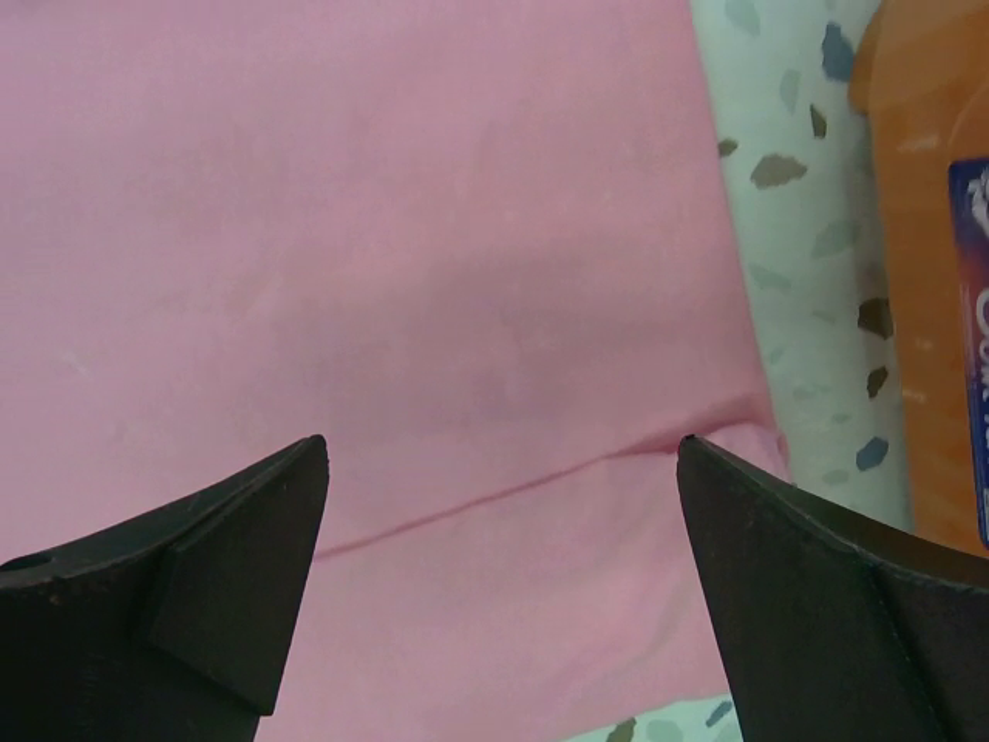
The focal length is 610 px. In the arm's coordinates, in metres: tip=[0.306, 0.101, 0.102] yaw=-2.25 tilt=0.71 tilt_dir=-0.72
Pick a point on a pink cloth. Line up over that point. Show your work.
Pink cloth: at (421, 232)
Going straight down, the gripper lands at: (496, 388)
Offset right in the image ≈ -0.027 m
Offset up in the image ≈ 0.059 m
Image right, in the arm's axes = (cos(yaw), sin(yaw)) = (cos(-2.25), sin(-2.25)) = (-0.628, -0.778)
Image up, in the arm's axes = (-sin(yaw), cos(yaw)) = (0.778, -0.628)
Move = offset right × image right + offset up × image up = -0.027 × (-0.628, -0.778) + 0.059 × (0.778, -0.628) = (0.063, -0.016) m
Goal = tip + move = (0.306, 0.101) + (0.063, -0.016) = (0.369, 0.085) m
Length of the move = √(0.063² + (-0.016)²) = 0.065 m
Lined up to begin with (within 0.02 m)? 0.065 ≥ 0.02, so no
